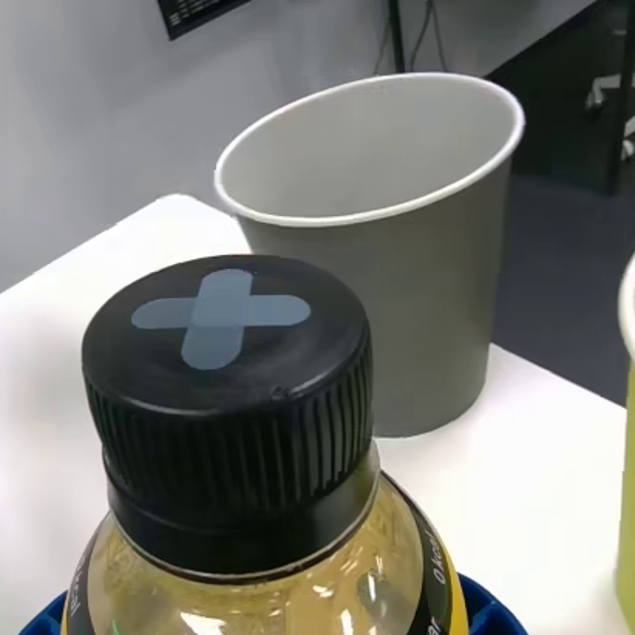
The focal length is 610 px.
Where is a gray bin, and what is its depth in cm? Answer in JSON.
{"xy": [388, 234], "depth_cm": 35.1}
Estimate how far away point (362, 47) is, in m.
2.091
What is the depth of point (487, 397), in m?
0.522
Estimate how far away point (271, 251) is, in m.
0.398
